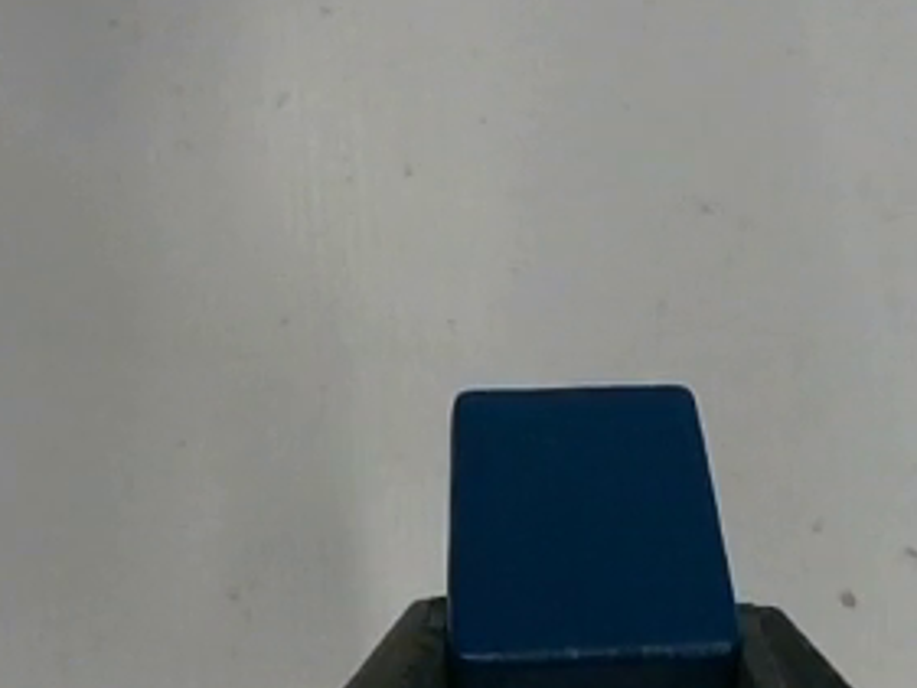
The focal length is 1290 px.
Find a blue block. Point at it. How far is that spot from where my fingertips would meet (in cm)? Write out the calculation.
Where the fingertips would meet: pixel (604, 599), depth ≈ 14.9 cm
Blue block: pixel (585, 568), depth ≈ 13.5 cm
Forward = object depth − fingertip depth = 13.5 − 14.9 = -1.4 cm
Right of the fingertips ≈ -0.2 cm
Down from the fingertips ≈ -0.5 cm
Straight-line distance = √(forward² + right² + down²) = √((-1.4)² + (-0.2)² + (-0.5)²) = 1.5 cm
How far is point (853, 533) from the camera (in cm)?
40.5
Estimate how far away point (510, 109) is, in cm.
38.9
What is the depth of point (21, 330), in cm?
34.4
